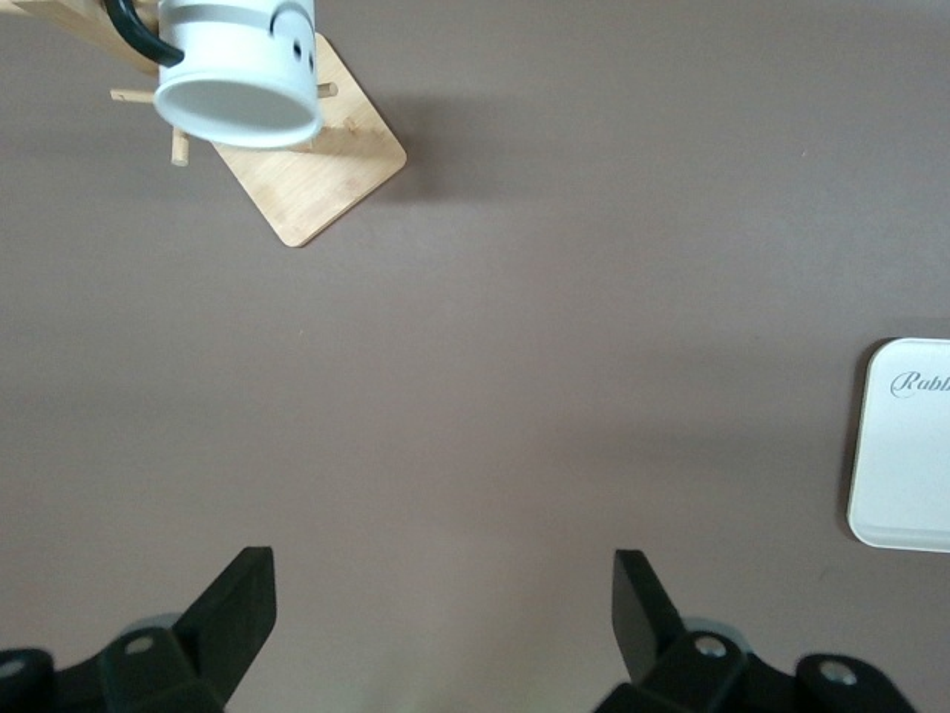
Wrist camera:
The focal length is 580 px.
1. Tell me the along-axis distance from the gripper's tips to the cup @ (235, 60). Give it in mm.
156
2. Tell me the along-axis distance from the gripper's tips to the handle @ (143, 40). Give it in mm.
143
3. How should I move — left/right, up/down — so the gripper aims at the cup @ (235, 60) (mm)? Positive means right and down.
(-119, -209)
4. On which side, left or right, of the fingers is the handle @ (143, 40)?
left
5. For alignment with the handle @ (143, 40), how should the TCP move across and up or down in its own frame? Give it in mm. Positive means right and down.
(-160, -213)
